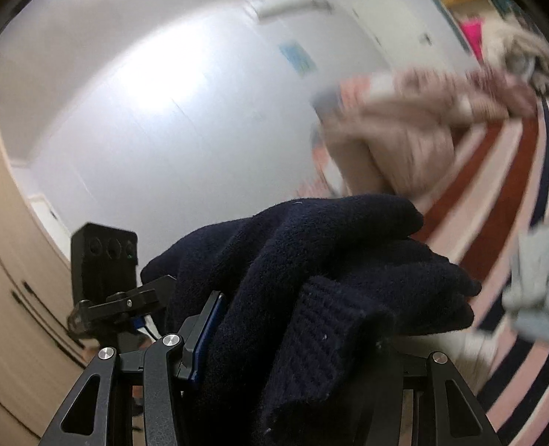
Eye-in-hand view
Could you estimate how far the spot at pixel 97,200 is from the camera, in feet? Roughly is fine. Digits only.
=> 6
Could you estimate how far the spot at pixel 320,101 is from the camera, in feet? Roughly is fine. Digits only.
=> 3
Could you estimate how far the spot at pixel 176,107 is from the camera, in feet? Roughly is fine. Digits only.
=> 6
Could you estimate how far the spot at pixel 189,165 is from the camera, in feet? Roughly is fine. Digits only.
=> 6
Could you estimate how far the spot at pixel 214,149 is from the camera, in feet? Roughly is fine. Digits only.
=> 6
